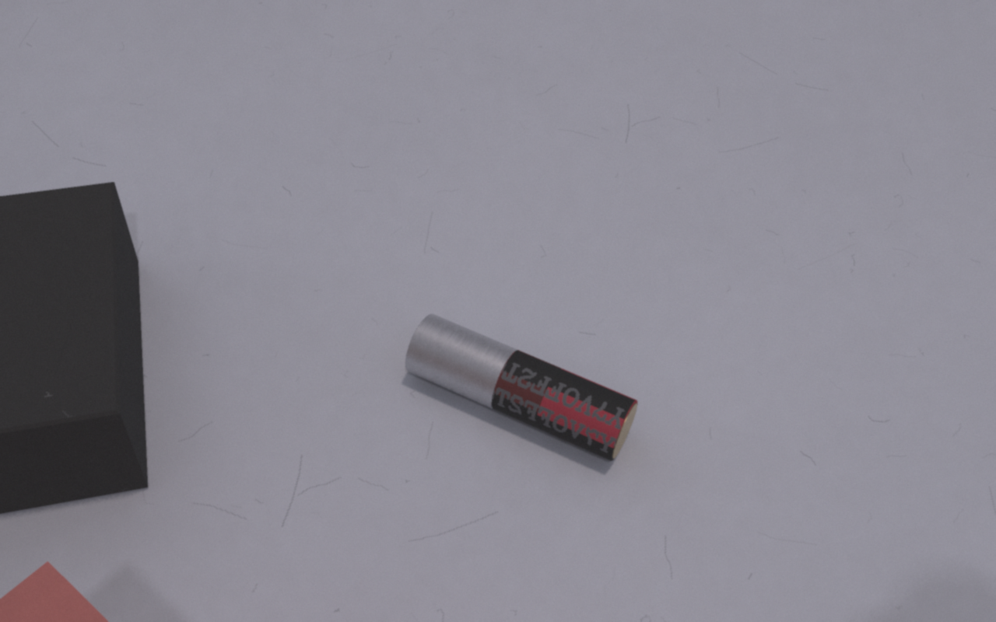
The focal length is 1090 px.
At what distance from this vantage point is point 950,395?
0.324 m

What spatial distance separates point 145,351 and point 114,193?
47 millimetres

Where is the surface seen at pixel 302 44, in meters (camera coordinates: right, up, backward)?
(-0.076, 0.104, -0.424)

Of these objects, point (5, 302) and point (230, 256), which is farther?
point (230, 256)

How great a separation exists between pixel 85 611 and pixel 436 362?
13.4 cm

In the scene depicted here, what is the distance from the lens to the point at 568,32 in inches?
17.20

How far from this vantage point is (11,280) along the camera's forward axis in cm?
29.1

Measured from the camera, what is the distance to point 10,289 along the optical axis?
0.288m

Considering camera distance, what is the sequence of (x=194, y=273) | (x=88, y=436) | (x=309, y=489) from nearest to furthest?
(x=88, y=436), (x=309, y=489), (x=194, y=273)

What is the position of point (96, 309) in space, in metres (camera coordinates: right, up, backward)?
(-0.106, 0.001, -0.285)

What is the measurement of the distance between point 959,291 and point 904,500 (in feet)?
0.286

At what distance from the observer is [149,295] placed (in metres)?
0.336

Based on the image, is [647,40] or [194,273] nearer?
[194,273]

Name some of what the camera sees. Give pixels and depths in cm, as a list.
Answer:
- battery [521, 386]: 29.8 cm

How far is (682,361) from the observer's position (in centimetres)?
32.8

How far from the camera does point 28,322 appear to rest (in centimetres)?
28.1

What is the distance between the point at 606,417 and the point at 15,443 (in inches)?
5.88

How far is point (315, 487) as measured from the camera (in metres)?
0.294
